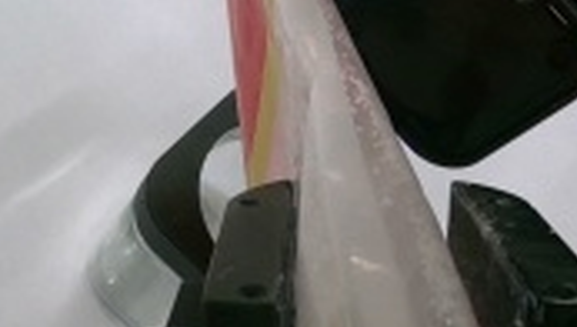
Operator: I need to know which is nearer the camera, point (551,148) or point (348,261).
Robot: point (348,261)
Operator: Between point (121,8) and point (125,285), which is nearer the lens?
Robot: point (125,285)
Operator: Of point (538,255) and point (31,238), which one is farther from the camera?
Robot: point (31,238)
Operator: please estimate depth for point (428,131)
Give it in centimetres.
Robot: 23.8
